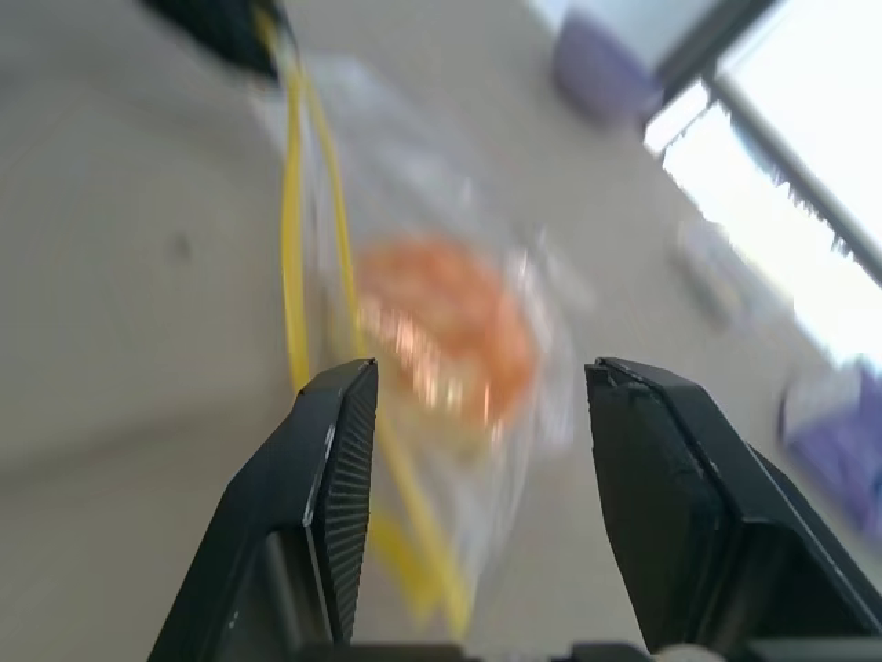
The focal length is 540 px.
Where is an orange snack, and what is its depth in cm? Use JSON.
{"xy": [436, 306], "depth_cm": 21.7}
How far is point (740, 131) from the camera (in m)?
0.82
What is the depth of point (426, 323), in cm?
21.3
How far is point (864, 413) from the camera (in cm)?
36.3
